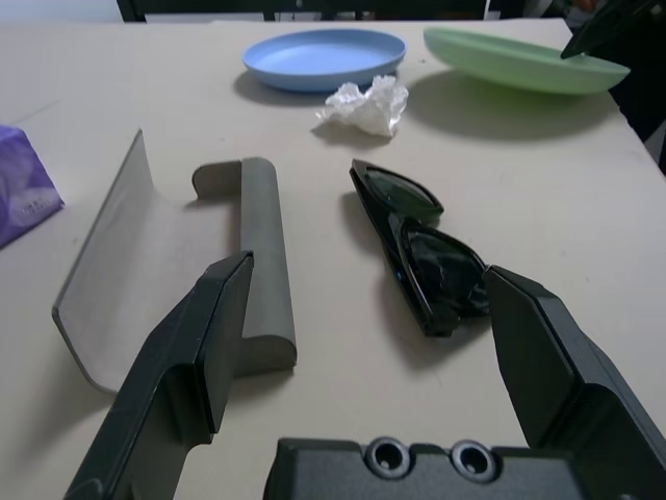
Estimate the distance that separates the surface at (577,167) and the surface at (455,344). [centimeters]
19.8

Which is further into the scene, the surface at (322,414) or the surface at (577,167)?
surface at (577,167)

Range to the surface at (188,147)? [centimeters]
36.3

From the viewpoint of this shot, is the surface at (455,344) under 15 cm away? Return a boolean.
false

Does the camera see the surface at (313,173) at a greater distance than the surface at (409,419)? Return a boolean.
true

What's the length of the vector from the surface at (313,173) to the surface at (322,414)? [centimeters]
19.6

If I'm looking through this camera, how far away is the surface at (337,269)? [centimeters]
23.8

